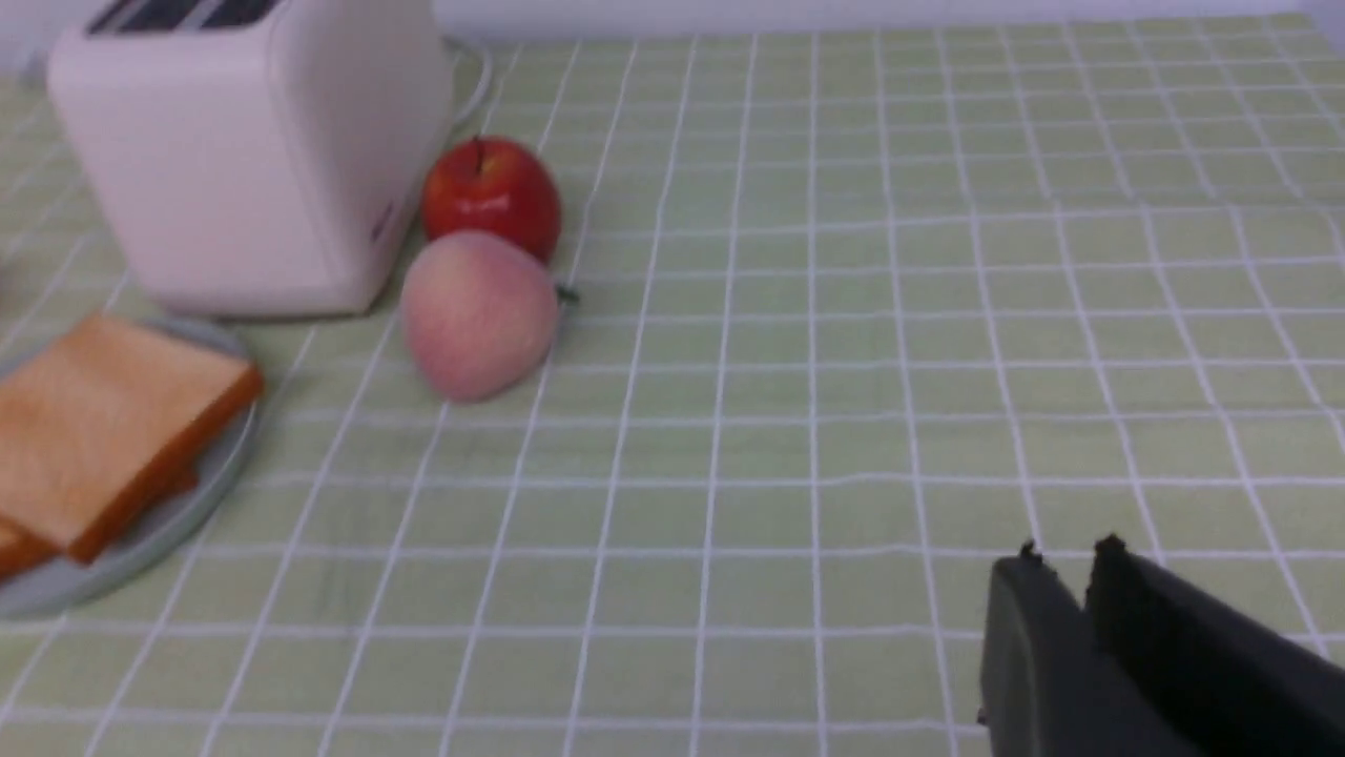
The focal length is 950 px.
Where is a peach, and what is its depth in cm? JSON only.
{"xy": [478, 287], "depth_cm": 46.6}
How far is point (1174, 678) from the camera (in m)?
0.09
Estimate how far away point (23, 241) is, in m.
0.66
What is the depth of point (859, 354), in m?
0.50
